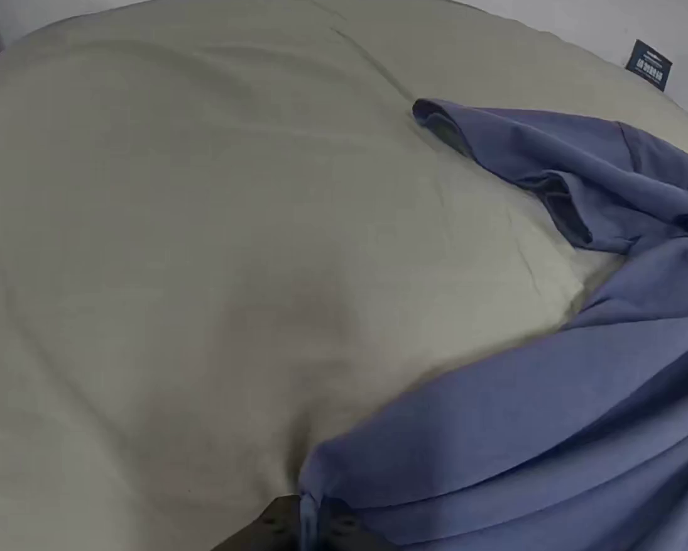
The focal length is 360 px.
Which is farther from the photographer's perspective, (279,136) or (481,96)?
(481,96)

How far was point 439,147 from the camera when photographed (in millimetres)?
222

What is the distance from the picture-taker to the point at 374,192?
188 mm

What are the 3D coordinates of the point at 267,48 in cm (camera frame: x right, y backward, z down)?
(-6.9, -31.3, -23.2)

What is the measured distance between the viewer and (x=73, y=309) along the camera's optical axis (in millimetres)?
134

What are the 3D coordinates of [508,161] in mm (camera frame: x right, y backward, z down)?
(105, -212, -76)

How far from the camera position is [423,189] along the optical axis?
19.6 centimetres

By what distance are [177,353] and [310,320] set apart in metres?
0.055

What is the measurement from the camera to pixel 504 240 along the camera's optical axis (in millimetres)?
185

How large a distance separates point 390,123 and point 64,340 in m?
0.229

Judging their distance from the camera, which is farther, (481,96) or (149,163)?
(481,96)

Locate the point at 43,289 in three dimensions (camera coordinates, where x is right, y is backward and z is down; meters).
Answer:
(-0.151, -0.139, -0.001)

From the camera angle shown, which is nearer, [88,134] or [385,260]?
[385,260]

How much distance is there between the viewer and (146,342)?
0.425 ft

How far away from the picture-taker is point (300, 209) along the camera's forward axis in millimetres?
175

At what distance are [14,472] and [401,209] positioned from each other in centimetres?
22.3

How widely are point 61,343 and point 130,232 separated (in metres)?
0.066

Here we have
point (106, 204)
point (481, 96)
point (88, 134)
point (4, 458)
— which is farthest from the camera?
point (481, 96)

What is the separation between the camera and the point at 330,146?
209 mm

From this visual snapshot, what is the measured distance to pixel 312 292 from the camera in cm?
15.0

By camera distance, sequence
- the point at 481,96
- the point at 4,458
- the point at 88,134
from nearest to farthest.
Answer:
1. the point at 4,458
2. the point at 88,134
3. the point at 481,96

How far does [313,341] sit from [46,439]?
12.3cm

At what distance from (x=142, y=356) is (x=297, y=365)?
0.064m
